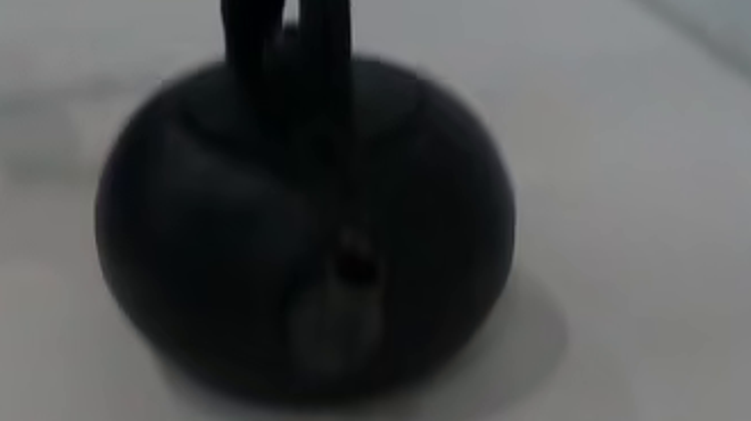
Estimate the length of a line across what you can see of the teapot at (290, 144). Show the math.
True size ≈ 10.9 cm
Endpoints: (100, 256), (413, 73)
Apparent size = √((413 − 100)² + (256 − 73)²) = 363 px
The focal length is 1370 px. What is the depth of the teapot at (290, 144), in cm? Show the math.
Distance from the camera = focal length × true size / apparent size = 1370 × 10.9 / 363 = 41.1 cm
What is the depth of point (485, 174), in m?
0.415
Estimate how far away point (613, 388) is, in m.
0.435
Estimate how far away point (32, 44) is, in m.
0.652
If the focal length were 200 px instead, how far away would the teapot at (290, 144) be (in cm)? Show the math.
Distance from the camera = focal length × true size / apparent size = 200 × 10.9 / 363 = 6.0 cm
